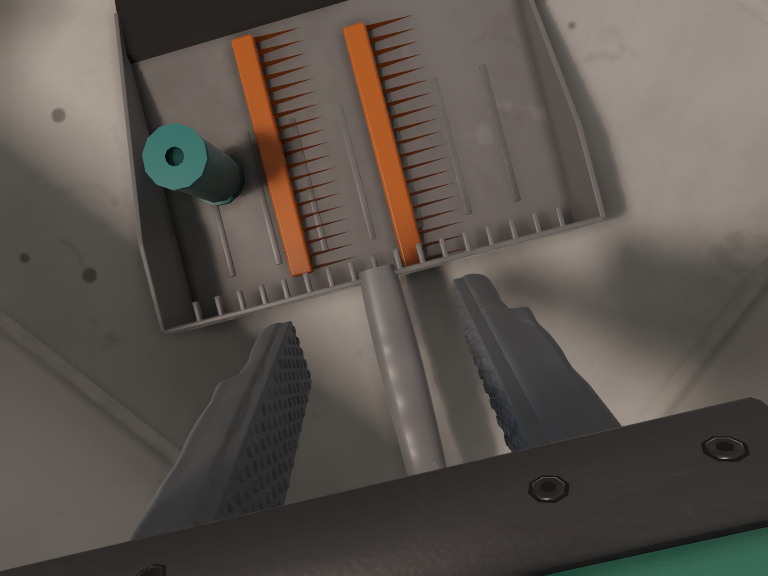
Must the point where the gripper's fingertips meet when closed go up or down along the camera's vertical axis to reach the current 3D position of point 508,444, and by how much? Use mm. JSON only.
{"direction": "down", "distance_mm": 20}

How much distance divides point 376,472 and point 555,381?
0.841 ft

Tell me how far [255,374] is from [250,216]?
21.1 centimetres

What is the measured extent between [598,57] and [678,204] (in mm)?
100

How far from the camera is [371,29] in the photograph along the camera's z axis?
13.13 inches

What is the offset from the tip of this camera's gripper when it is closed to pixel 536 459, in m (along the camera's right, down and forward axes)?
(0.021, 0.007, -0.115)

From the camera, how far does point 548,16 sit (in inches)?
13.06

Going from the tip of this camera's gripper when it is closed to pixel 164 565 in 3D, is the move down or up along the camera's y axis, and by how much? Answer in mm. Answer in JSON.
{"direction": "down", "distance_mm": 20}

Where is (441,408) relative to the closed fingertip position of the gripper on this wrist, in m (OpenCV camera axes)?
(0.037, 0.059, 0.152)

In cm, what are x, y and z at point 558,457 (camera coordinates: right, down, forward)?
(2.2, 2.1, 7.0)

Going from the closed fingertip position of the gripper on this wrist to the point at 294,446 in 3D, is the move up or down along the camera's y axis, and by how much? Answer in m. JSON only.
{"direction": "down", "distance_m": 0.029}

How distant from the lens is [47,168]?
1.153ft

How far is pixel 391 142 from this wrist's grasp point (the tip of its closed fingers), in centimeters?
17.6

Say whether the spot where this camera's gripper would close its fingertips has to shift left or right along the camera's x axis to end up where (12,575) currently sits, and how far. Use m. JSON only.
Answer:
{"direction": "left", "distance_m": 0.050}

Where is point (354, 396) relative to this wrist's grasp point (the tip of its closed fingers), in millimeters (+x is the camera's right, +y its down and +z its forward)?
(-17, 53, 155)

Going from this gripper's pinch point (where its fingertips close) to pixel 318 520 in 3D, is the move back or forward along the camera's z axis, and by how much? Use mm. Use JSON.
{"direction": "back", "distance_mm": 115}

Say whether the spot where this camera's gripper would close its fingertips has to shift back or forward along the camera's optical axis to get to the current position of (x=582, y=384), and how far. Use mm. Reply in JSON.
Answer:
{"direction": "back", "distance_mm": 83}

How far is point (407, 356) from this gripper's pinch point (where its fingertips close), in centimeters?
10.1

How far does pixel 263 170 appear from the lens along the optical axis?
339 millimetres

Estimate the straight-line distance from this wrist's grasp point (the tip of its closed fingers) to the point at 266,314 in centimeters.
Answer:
17.4
